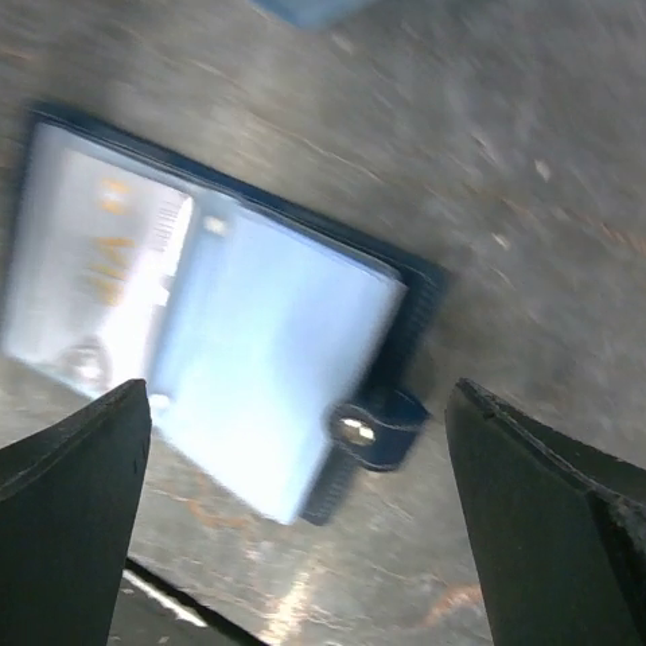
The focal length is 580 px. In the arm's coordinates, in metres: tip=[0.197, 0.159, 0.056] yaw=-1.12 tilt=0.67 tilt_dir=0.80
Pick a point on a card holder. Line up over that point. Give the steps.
Card holder: pixel (269, 315)
Going straight down, the gripper lands at: (332, 343)
Offset right in the picture ≈ -0.022 m
Offset up in the picture ≈ 0.008 m
Picture right, in the arm's axes = (cos(yaw), sin(yaw)) = (cos(-1.12), sin(-1.12)) = (0.436, -0.900)
Picture up, in the arm's axes = (-sin(yaw), cos(yaw)) = (0.900, 0.436)
Move = offset right × picture right + offset up × picture up = -0.022 × (0.436, -0.900) + 0.008 × (0.900, 0.436) = (-0.002, 0.023) m
Goal = tip + move = (0.197, 0.159) + (-0.002, 0.023) = (0.195, 0.182) m
Length of the move = √((-0.002)² + 0.023²) = 0.023 m
Lined up before the move (within 0.02 m)? 0.023 ≥ 0.02, so no
